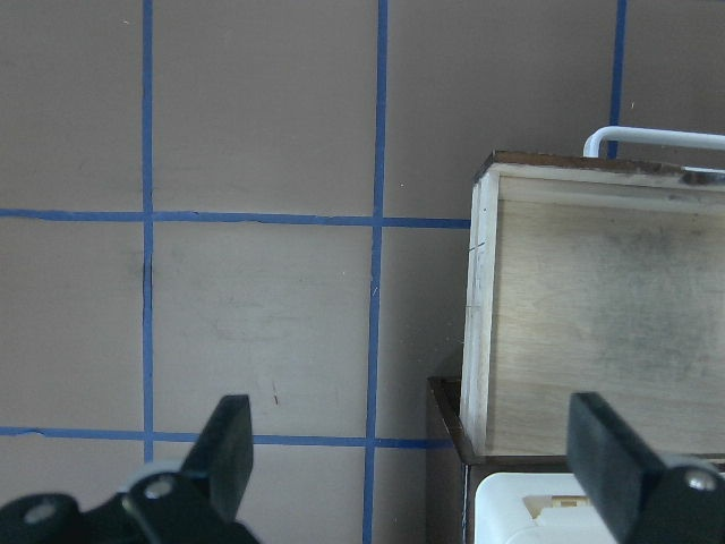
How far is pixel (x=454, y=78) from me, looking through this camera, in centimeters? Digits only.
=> 53.9
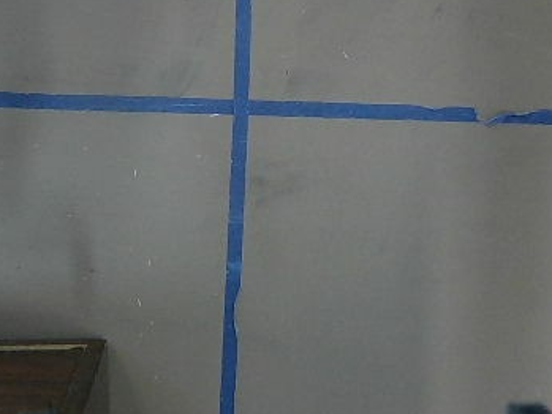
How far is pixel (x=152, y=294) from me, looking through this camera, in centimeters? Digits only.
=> 47.7
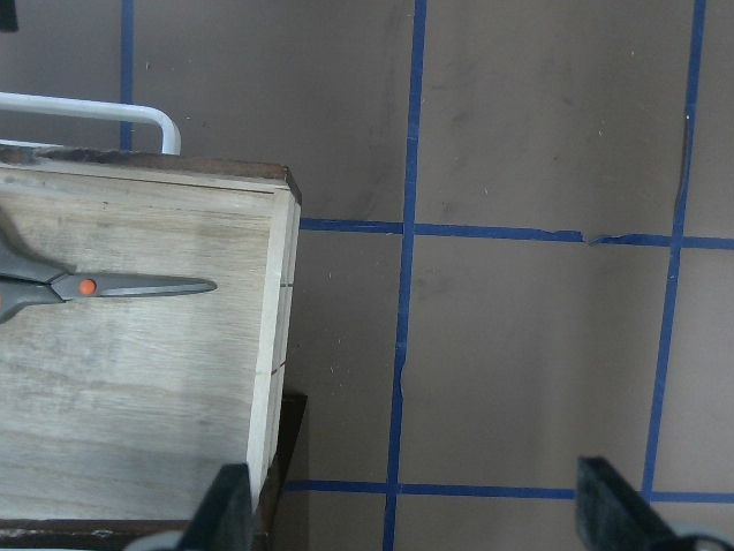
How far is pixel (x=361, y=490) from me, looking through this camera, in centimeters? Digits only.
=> 49.0
